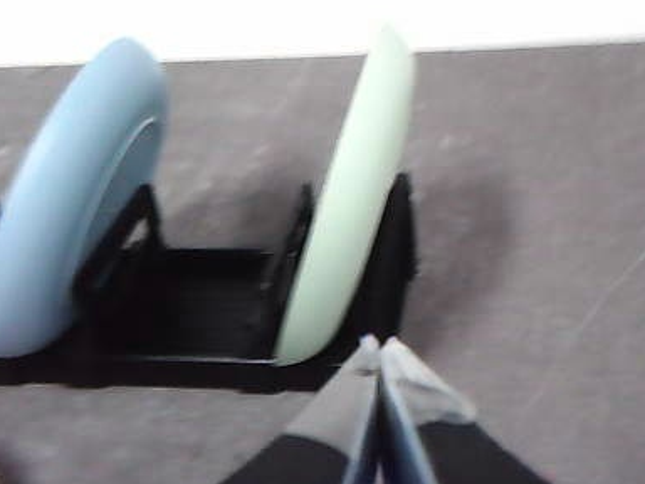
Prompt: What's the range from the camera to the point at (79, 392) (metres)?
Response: Around 0.473 m

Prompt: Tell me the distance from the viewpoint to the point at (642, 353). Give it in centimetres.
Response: Around 42.5 cm

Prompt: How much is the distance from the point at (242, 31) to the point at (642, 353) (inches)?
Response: Around 22.0 in

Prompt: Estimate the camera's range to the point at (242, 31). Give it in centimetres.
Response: Around 81.9 cm

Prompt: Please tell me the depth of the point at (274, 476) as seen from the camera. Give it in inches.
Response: Around 3.4 in

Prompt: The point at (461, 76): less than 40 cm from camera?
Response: Nope

